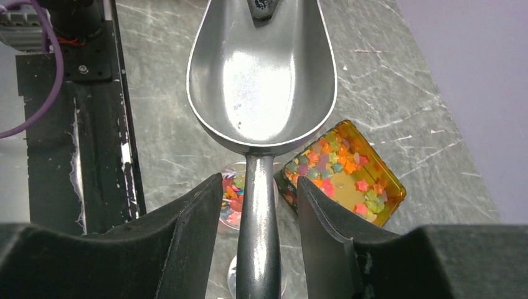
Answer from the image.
### How far forward is the metal scoop near 263,78, measured from the fingertips along where the gripper points, in centimeters? Reply in plain English.
Roughly 6.7cm ahead of the tips.

